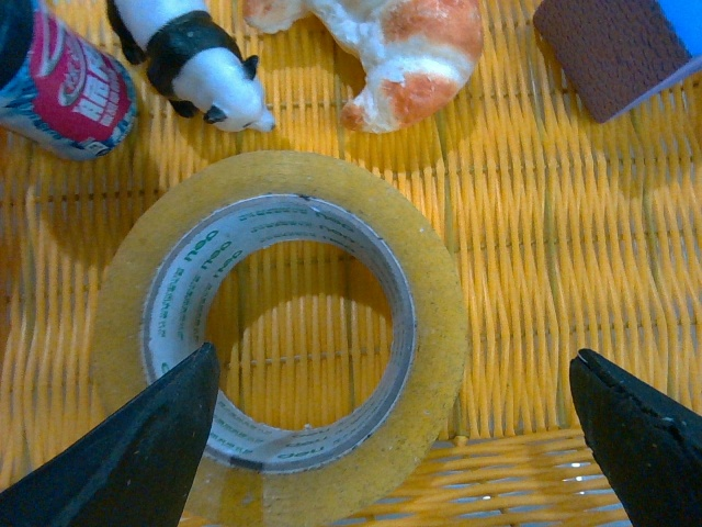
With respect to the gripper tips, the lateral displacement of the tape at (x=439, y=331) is 0.7 inches right.
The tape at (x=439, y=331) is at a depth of 5.0 inches.
